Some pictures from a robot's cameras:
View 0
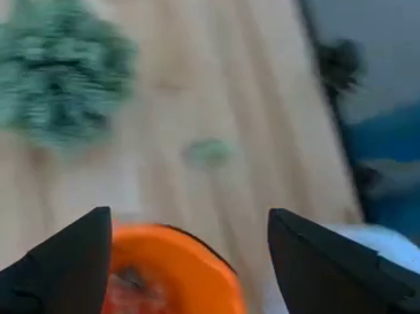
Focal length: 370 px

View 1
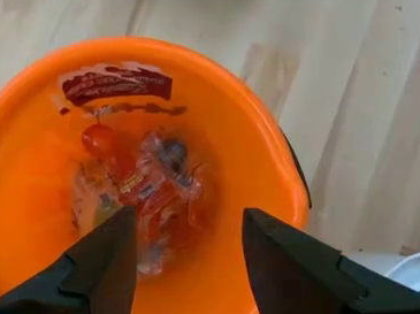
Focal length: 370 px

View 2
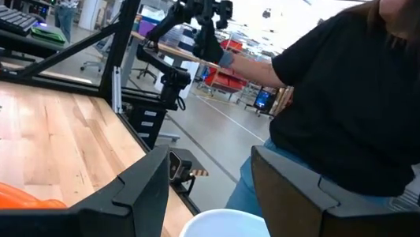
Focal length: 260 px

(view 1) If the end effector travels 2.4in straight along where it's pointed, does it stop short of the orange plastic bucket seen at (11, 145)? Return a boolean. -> True
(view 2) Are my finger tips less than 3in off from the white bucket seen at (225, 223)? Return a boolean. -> False
